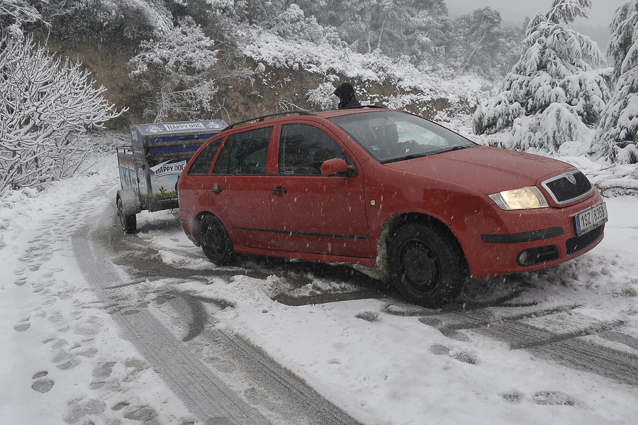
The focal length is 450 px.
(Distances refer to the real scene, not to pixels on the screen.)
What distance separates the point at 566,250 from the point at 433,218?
951 millimetres

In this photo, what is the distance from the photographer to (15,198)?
34.4 feet

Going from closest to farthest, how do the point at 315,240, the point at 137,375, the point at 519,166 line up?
the point at 137,375 < the point at 519,166 < the point at 315,240

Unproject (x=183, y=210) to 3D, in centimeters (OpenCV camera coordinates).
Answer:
(-178, -3, 585)

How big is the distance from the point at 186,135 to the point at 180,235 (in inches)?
67.1

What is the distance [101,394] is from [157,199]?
16.7 ft

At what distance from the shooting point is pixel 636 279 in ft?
11.7

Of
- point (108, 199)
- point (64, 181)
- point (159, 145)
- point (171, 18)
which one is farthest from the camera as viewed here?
point (171, 18)

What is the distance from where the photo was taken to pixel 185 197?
574 centimetres

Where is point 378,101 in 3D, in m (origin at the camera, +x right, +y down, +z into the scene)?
(3.46, -6.51, 26.08)

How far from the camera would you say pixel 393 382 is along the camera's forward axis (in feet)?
8.41

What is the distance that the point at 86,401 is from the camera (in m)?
2.65

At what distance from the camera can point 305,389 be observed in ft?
8.67

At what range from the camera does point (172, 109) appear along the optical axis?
21484 millimetres

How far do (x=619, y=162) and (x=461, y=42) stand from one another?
47.0 m

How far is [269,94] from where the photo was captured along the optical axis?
79.7 ft

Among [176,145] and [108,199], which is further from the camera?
[108,199]

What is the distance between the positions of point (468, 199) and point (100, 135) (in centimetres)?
2196

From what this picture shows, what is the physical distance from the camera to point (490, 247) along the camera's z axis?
310cm

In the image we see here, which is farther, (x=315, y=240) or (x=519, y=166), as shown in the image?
(x=315, y=240)

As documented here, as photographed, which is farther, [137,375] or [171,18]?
[171,18]

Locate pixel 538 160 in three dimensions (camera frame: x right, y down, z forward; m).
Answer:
(1.84, -0.43, 3.74)

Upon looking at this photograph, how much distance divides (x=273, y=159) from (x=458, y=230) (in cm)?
204
